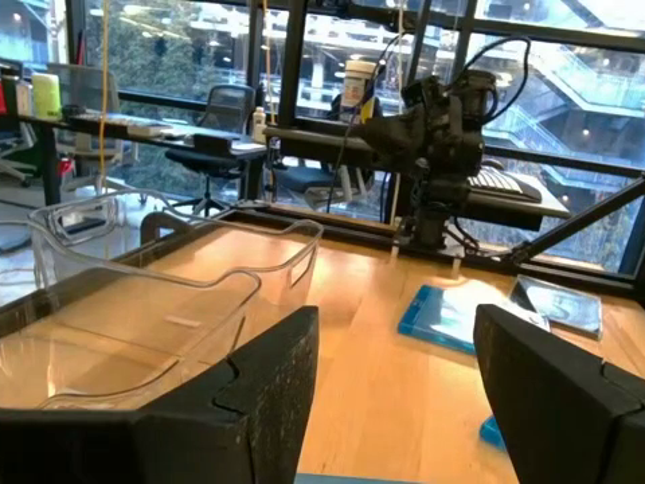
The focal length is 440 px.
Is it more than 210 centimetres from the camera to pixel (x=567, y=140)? Yes.
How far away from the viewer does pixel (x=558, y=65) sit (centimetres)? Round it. Roughly 283 centimetres.
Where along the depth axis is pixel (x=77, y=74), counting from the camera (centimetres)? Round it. Roughly 257 centimetres.
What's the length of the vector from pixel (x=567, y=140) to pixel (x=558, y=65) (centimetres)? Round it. Roughly 51 centimetres.
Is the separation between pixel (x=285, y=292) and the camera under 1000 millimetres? Yes.
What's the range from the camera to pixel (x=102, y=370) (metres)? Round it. Roughly 0.38 metres.
